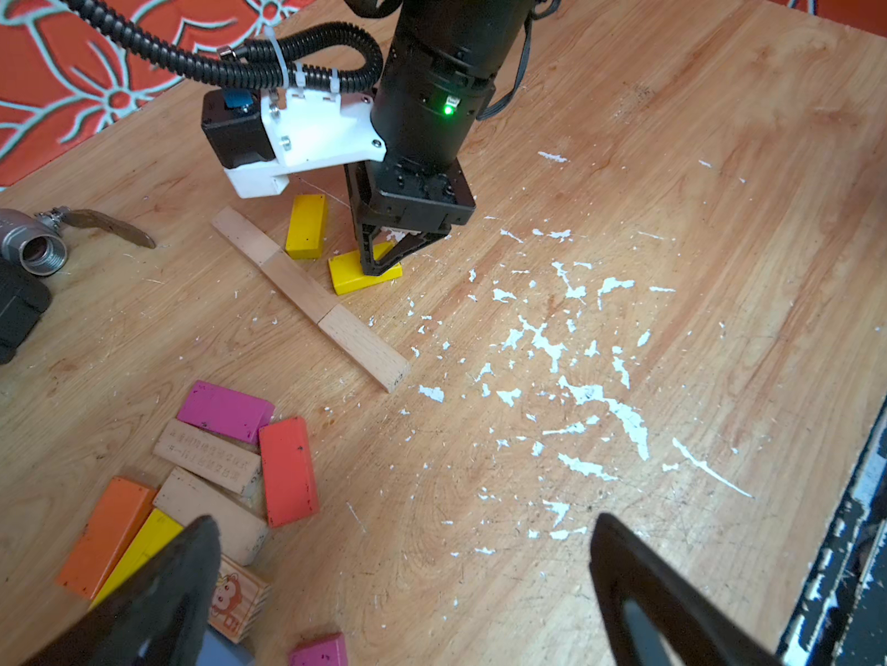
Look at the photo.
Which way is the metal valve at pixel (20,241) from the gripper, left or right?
left
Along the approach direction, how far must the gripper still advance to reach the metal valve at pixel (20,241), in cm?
24.6
